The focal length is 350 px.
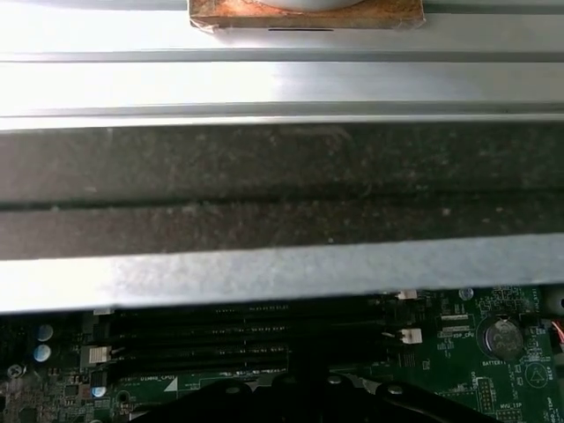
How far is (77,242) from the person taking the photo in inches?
1.35

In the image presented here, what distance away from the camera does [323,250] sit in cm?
3.6

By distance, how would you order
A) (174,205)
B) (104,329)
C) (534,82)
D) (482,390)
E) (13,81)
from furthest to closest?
(534,82) → (13,81) → (482,390) → (104,329) → (174,205)

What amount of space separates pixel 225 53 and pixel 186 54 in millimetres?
25

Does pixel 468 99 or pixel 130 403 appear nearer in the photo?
pixel 130 403

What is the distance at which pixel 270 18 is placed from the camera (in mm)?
226

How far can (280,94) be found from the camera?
222mm

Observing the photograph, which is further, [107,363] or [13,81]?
[13,81]

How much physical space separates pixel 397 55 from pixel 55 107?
0.729 ft

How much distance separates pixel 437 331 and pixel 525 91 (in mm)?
175

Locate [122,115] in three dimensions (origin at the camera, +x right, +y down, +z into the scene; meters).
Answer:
(-0.098, -0.062, 0.214)

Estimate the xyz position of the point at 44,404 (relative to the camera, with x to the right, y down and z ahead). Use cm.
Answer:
(-11.2, 8.9, 16.3)

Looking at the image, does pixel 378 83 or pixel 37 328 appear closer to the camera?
pixel 37 328

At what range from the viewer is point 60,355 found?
0.551ft

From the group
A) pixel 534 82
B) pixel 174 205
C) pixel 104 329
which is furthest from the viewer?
pixel 534 82

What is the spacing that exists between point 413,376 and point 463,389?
27 millimetres

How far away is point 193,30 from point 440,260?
9.47 inches

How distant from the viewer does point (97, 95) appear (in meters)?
0.215

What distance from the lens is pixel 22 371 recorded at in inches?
6.50

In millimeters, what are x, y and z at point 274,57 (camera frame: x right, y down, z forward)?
(-4, -104, 227)

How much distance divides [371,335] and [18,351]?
0.173m

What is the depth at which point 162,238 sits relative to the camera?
35mm

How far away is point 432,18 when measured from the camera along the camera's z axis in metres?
0.241
